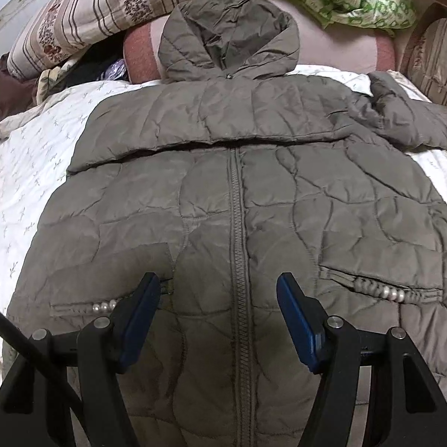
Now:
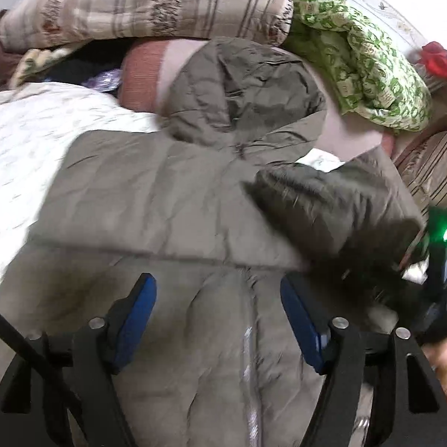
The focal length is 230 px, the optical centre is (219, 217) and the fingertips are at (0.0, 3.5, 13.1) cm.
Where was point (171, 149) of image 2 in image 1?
[165, 89]
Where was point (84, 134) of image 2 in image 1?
[99, 104]
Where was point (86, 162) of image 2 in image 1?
[102, 115]
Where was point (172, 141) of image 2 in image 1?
[167, 84]
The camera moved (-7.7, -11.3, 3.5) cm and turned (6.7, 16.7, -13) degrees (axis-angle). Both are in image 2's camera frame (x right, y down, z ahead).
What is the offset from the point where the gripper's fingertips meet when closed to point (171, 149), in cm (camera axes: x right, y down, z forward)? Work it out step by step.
In image 1: (165, 89)
Lens distortion: too large to triangulate
Estimated depth ≈ 27.8 cm
Right of the camera ≈ -6.2 cm
Down from the camera ≈ -8.7 cm
From the fingertips = (right, down, depth) - fingertips = (-6.2, -8.7, 27.8) - (0.0, 3.5, 13.1) = (-6.2, -12.2, 14.7) cm
Would the fingertips close on that exact spot? no
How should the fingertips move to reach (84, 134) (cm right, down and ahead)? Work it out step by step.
In image 1: (99, 104)
Lens distortion: too large to triangulate
Estimated depth ≈ 25.7 cm
Right of the camera ≈ -18.4 cm
Down from the camera ≈ -11.2 cm
From the fingertips = (right, down, depth) - fingertips = (-18.4, -11.2, 25.7) - (0.0, 3.5, 13.1) = (-18.4, -14.7, 12.6) cm
Would the fingertips close on that exact spot? no
